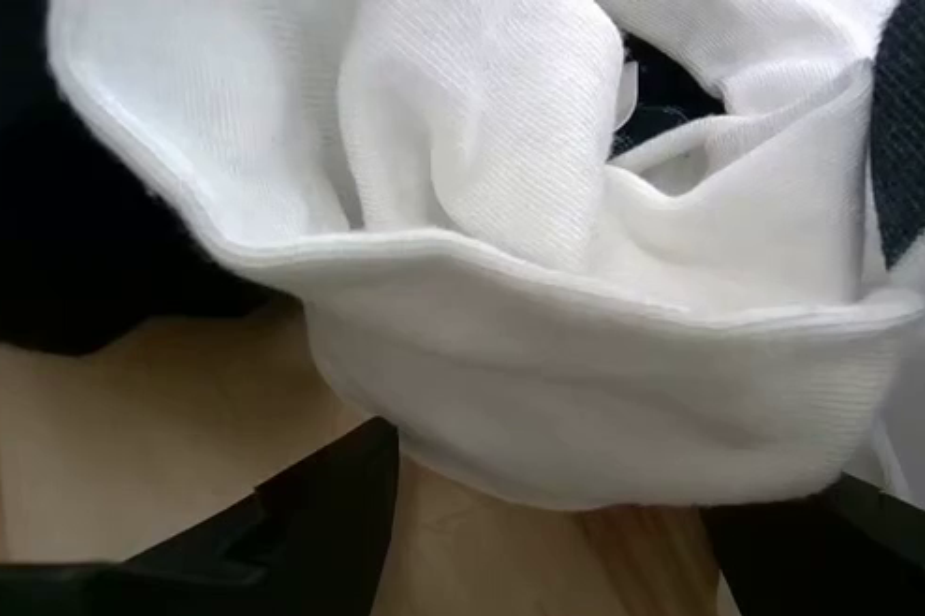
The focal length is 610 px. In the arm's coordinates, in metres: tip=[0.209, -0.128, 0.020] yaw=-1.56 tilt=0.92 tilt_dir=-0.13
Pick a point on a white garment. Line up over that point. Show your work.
White garment: at (603, 328)
Spot straight below the gripper: (542, 448)
Gap right in the image ≈ -0.008 m (measured in the arm's xy plane; from this camera angle, the point appears right of the landing spot)
Gap up in the image ≈ -0.010 m (measured in the arm's xy plane; from this camera angle, the point appears above the landing spot)
Image right, in the arm's axes = (cos(yaw), sin(yaw)) = (cos(-1.56), sin(-1.56)) = (0.011, -1.000)
Image up, in the arm's axes = (-sin(yaw), cos(yaw)) = (1.000, 0.011)
Move = gap right × image right + gap up × image up = -0.008 × (0.011, -1.000) + (-0.010) × (1.000, 0.011) = (-0.010, 0.008) m
Goal = tip + move = (0.209, -0.128) + (-0.010, 0.008) = (0.199, -0.120) m
Length of the move = √((-0.010)² + 0.008²) = 0.013 m
Lined up already (within 0.02 m)? 0.013 < 0.02, so yes
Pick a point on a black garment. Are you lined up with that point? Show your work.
Black garment: at (38, 249)
Spot straight below the gripper: (542, 448)
Gap right in the image ≈ -0.080 m
Gap up in the image ≈ 0.016 m
Image right, in the arm's axes = (cos(yaw), sin(yaw)) = (cos(-1.56), sin(-1.56)) = (0.011, -1.000)
Image up, in the arm's axes = (-sin(yaw), cos(yaw)) = (1.000, 0.011)
Move = gap right × image right + gap up × image up = -0.080 × (0.011, -1.000) + 0.016 × (1.000, 0.011) = (0.015, 0.080) m
Goal = tip + move = (0.209, -0.128) + (0.015, 0.080) = (0.224, -0.048) m
Length of the move = √(0.015² + 0.080²) = 0.081 m
Lined up (within 0.02 m)? 0.081 ≥ 0.02, so no
